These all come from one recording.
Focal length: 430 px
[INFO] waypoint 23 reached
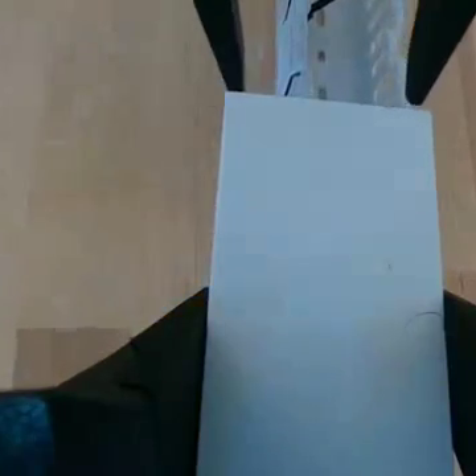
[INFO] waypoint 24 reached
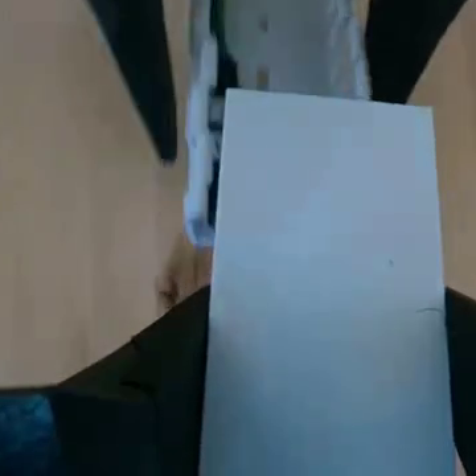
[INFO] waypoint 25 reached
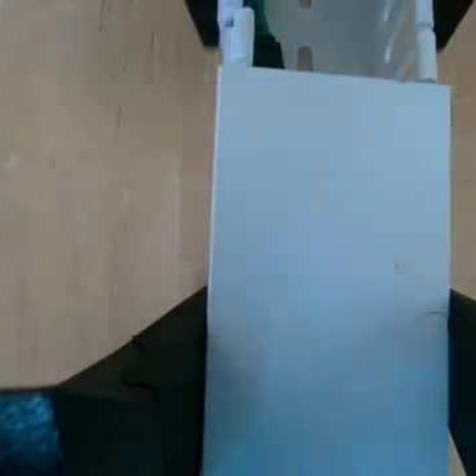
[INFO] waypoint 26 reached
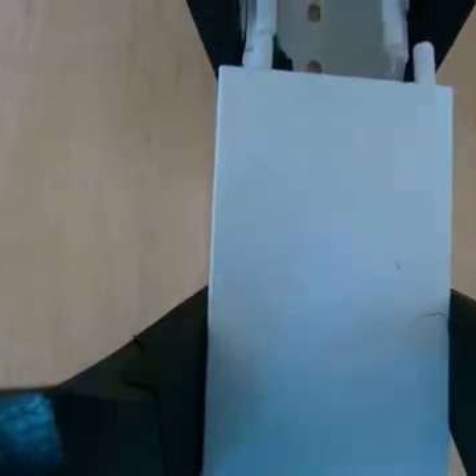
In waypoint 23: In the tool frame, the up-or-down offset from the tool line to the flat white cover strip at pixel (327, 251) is 2 centimetres up.
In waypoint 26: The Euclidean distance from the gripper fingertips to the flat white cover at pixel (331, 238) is 3 centimetres.
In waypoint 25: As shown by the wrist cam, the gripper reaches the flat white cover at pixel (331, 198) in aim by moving up.
